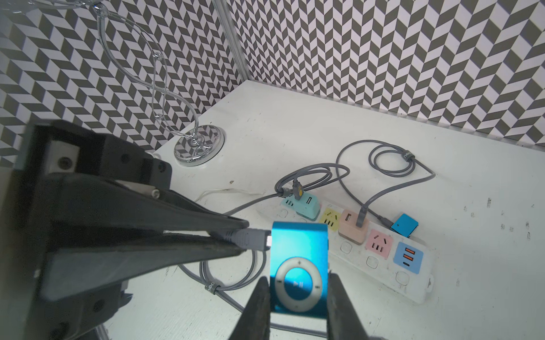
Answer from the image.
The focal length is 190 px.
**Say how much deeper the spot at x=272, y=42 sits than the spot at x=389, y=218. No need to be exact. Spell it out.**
Twenty-five centimetres

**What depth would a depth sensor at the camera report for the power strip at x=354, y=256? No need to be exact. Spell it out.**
Thirty centimetres

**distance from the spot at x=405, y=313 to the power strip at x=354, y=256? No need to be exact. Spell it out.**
Nine centimetres

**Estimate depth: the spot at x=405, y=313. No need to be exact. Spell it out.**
Twenty-seven centimetres

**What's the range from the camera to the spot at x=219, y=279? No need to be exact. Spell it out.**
Thirty-four centimetres

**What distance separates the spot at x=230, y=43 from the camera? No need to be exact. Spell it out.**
Seventy-one centimetres

